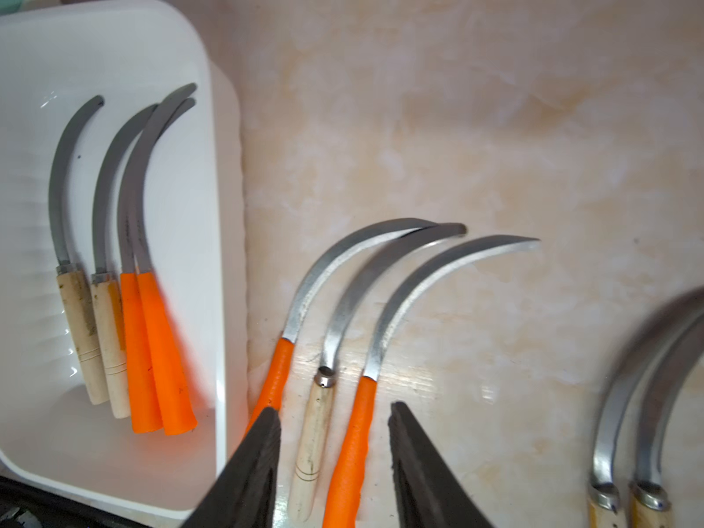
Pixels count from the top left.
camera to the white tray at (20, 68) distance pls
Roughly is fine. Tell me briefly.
23cm from the camera.
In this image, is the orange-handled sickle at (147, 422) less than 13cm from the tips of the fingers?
no
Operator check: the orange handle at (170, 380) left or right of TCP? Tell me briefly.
left
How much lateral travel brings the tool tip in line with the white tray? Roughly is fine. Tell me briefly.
For the white tray: 25cm to the left.
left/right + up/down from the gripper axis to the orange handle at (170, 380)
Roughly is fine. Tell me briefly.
Go 16cm to the left and 14cm down.
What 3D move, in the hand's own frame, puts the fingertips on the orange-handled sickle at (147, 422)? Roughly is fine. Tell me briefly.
It's 19cm to the left, 18cm down and 13cm forward.
